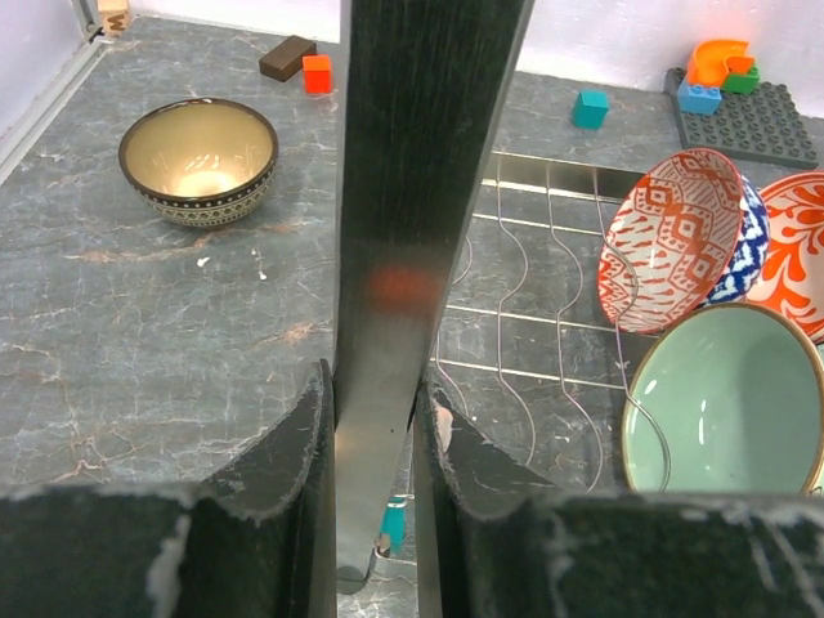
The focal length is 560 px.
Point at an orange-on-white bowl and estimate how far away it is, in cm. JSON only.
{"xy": [822, 276], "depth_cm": 33.0}
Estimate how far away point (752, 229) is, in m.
0.288
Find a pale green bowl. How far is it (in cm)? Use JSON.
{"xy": [742, 395], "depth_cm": 28.5}
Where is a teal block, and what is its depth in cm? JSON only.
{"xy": [590, 108], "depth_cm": 52.9}
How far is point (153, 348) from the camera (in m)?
0.375
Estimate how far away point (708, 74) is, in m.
0.543
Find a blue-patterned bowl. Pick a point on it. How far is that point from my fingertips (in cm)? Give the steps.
Where the fingertips would meet: at (381, 380), depth: about 14.9 cm
Blue-patterned bowl: at (738, 280), depth: about 29.0 cm
Ahead = object depth - fingertip depth = 29.0 - 14.9 = 14.1 cm
Right of the fingertips: about 18.6 cm
Down from the fingertips: about -3.5 cm
Distance = sqrt(ahead^2 + right^2 + down^2) = sqrt(14.1^2 + 18.6^2 + (-3.5)^2) = 23.6 cm
